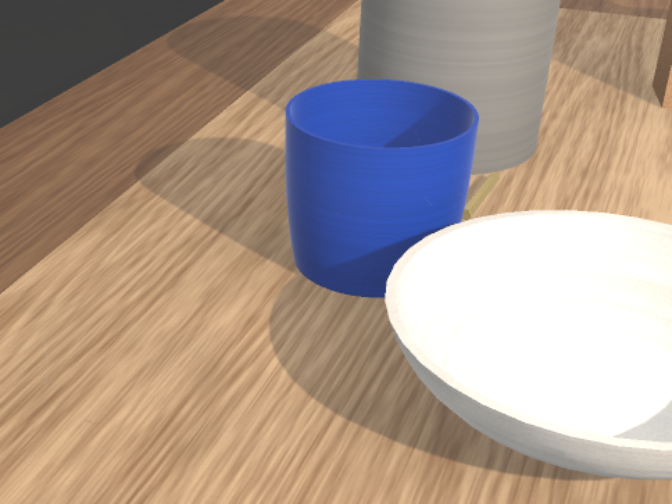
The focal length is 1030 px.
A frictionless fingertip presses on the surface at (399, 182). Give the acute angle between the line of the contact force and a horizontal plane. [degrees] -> 1 deg
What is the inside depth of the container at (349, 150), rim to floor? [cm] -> 5 cm
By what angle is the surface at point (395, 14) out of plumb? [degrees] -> 0 deg
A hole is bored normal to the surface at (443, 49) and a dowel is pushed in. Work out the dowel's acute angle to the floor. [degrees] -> 0 deg
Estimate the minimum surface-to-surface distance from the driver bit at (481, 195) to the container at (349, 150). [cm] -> 2 cm
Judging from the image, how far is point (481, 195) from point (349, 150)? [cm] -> 10 cm
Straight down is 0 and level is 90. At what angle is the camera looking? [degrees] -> 62 deg
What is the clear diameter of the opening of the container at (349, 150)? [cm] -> 6 cm
